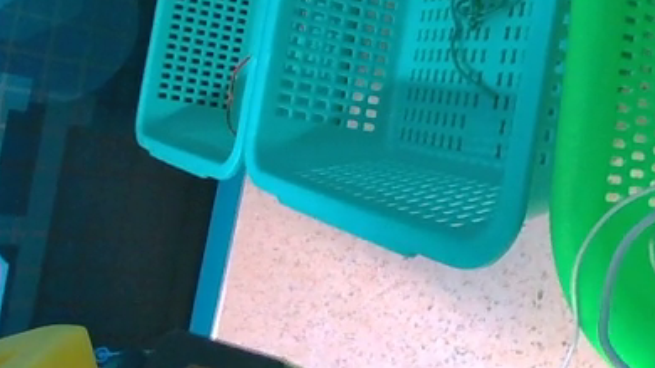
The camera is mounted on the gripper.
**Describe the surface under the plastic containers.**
A pale, speckled surface

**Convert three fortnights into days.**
Three fortnights are 42 days.

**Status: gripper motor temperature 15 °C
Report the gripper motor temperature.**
15 °C

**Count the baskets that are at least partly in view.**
Three baskets

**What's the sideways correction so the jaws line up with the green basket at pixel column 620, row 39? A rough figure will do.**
Right: 99 mm.

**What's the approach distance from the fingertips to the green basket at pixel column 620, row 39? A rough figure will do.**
182 mm.

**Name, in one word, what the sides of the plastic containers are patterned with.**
Holes

